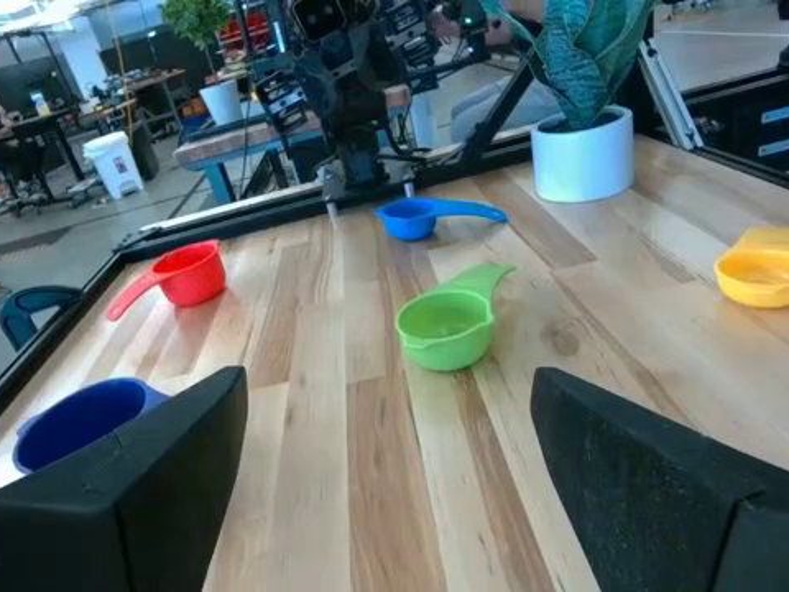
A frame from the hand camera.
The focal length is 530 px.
gripper to the dark blue measuring cup at (x=112, y=402) move?? left right up down fwd back Answer: 17.4 centimetres to the left / 13.5 centimetres down / 22.3 centimetres forward
